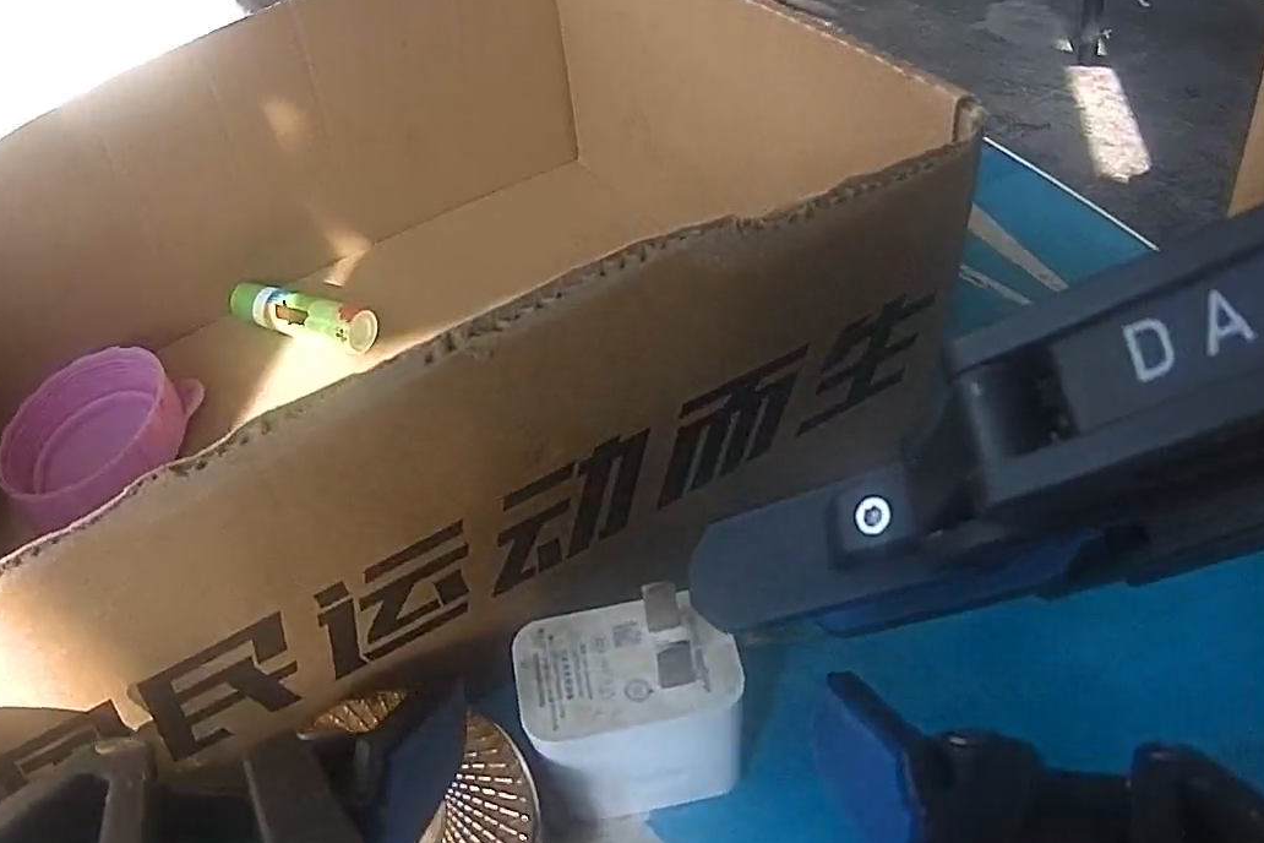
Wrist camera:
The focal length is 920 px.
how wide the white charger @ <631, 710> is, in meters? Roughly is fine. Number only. 0.04
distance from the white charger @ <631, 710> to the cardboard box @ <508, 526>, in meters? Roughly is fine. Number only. 0.05
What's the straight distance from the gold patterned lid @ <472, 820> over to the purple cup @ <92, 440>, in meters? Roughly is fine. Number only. 0.23
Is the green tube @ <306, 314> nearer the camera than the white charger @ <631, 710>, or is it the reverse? white charger
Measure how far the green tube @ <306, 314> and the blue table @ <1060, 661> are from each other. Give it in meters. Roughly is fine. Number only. 0.27
